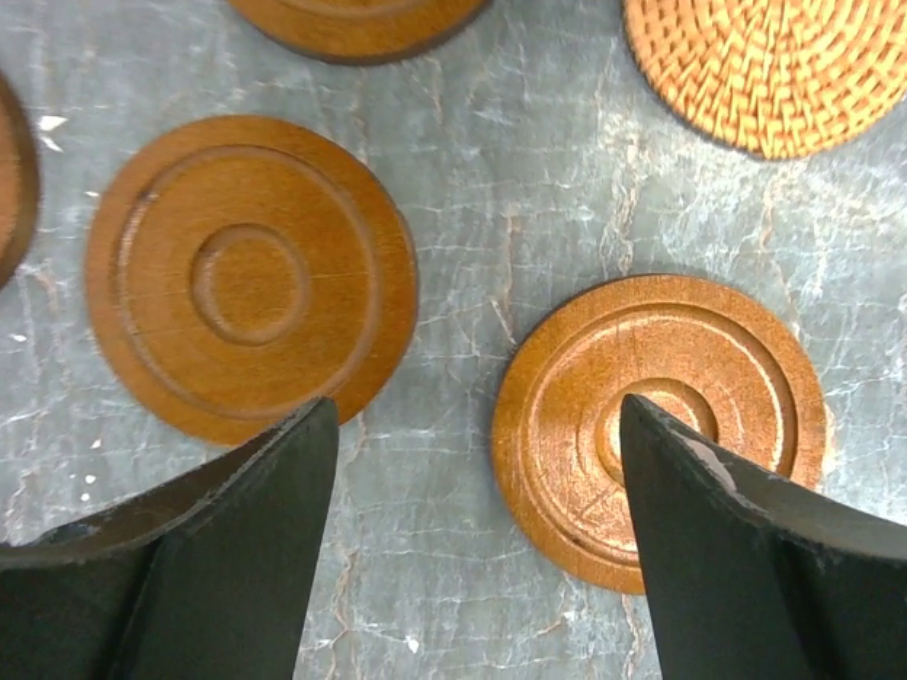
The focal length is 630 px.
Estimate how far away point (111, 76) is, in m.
0.207
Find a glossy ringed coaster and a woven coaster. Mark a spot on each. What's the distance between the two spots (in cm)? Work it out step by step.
Glossy ringed coaster: at (667, 339), depth ≈ 20.5 cm
Woven coaster: at (779, 61), depth ≈ 19.4 cm
Offset across the image ≈ 9.2 cm
Depth offset = 20.5 - 19.4 = 1.1 cm
Distance = sqrt(offset across the image^2 + depth offset^2) = sqrt(9.2^2 + 1.1^2) = 9.3 cm
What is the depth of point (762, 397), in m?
0.206
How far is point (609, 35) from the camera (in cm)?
20.0
